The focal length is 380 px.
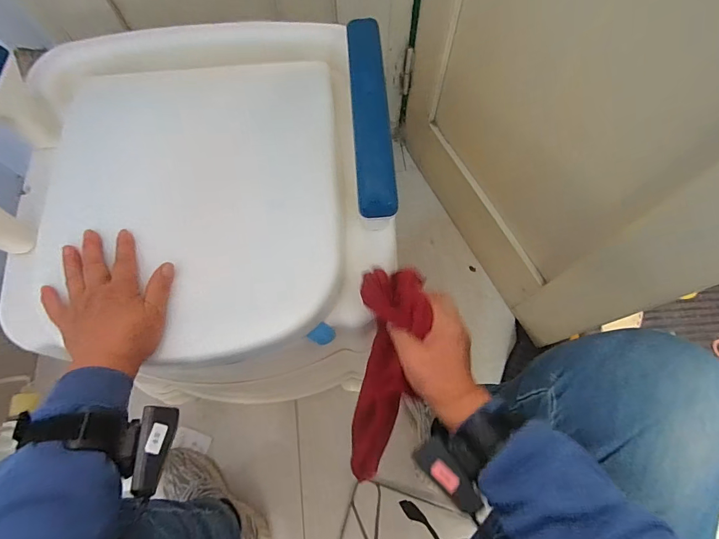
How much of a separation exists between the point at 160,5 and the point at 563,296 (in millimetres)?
814

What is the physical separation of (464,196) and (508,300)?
0.24 meters

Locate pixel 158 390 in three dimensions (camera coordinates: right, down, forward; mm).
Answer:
(-379, 227, 719)

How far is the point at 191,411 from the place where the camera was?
761 millimetres

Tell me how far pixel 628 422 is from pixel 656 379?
4.8cm

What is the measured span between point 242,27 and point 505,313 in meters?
0.71

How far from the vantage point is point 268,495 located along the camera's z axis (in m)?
0.74

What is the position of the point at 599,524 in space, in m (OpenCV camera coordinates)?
(0.179, 0.190, 0.285)

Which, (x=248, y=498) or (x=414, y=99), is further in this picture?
(x=414, y=99)

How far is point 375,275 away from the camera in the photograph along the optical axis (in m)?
0.41

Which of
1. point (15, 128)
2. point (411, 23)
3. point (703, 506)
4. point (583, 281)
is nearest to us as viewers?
point (703, 506)

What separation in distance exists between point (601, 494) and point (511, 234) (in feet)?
1.60

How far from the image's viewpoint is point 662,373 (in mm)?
351

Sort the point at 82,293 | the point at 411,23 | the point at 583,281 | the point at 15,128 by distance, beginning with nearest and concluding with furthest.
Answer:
1. the point at 82,293
2. the point at 15,128
3. the point at 583,281
4. the point at 411,23

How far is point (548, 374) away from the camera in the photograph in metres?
0.44

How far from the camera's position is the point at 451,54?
2.124 feet

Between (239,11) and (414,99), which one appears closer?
(239,11)

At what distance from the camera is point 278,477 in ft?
2.44

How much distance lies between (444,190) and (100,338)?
2.341 ft

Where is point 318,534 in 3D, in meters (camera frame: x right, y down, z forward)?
(-0.075, 0.489, 0.704)

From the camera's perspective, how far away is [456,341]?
37.7 centimetres

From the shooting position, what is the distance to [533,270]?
0.70 meters

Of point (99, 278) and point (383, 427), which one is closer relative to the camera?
point (99, 278)
